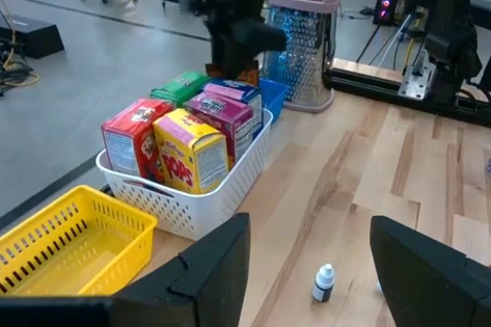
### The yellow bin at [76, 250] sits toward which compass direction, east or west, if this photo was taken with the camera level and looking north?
west

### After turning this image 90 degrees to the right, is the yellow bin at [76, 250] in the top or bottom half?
top

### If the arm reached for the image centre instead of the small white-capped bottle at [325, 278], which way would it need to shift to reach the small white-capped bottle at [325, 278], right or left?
right

